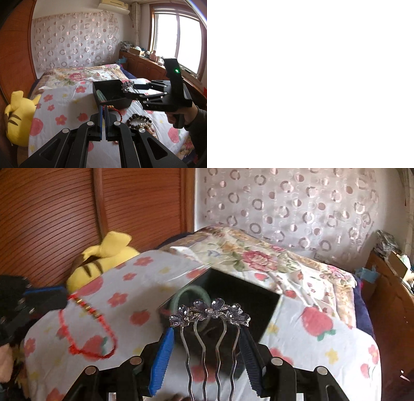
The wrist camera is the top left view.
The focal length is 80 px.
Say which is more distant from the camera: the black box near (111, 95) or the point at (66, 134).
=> the black box near (111, 95)
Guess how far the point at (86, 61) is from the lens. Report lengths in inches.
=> roughly 79.7 in
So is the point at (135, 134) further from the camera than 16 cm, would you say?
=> no
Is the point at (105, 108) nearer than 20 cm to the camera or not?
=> yes
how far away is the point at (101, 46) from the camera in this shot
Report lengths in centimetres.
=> roughly 190.6 cm
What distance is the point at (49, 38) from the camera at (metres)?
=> roughly 1.308 m
